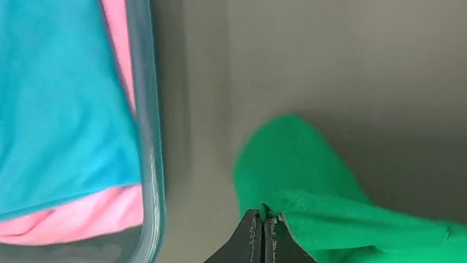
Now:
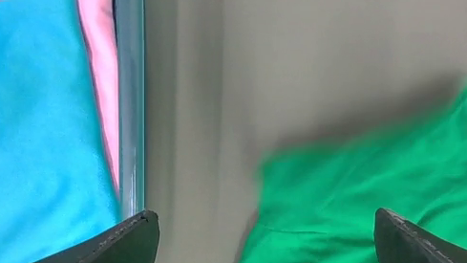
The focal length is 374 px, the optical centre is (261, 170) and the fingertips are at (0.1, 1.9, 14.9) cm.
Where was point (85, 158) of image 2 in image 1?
[102, 86]
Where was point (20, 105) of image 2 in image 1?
[38, 39]
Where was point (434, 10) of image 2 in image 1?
out of view
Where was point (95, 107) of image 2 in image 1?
[107, 36]
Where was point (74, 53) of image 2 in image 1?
out of view
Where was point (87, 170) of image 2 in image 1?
[105, 98]
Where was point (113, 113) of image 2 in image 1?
[124, 41]
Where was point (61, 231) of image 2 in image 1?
[87, 159]
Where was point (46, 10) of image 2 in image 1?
out of view
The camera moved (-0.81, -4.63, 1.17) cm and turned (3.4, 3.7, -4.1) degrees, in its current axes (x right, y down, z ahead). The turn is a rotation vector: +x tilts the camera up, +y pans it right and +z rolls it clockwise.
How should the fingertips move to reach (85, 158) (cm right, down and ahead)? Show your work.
In image 1: (102, 86)
Lens distortion: small
With the camera's turn undone = (102, 86) rotated by (-3.4, -3.7, 4.1) degrees = (81, 95)
Parallax in y = 95 - 158 = -63 px
Pixels from centre = 95 - 170 = -75 px
Depth = (focal length * move down - pixels from centre * move ahead) / parallax = (374 * (-4.63) - (-75) * 1.17) / (-63) = (-1731.62 - (-87.75)) / (-63) = -1643.87 / (-63) = 26.1 cm
Right of the camera ≈ -12.4 cm
Down from the camera ≈ -0.9 cm
From the fingertips = (right, down, depth) - fingertips = (-12.4, -0.9, 26.1) - (0.1, 1.9, 14.9) = (-12.5, -2.8, 11.2) cm
Would closing now pinch that exact spot? no
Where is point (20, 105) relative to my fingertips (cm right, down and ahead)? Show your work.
In image 1: (38, 39)
Lens distortion: small
With the camera's turn undone = (38, 39) rotated by (-3.4, -3.7, 4.1) degrees = (19, 42)
Parallax in y = 42 - 105 = -63 px
Pixels from centre = 42 - 170 = -128 px
Depth = (focal length * move down - pixels from centre * move ahead) / parallax = (374 * (-4.63) - (-128) * 1.17) / (-63) = (-1731.62 - (-149.76)) / (-63) = -1581.86 / (-63) = 25.1 cm
Right of the camera ≈ -16.4 cm
Down from the camera ≈ -4.4 cm
From the fingertips = (right, down, depth) - fingertips = (-16.4, -4.4, 25.1) - (0.1, 1.9, 14.9) = (-16.5, -6.3, 10.2) cm
Would closing now pinch that exact spot? no
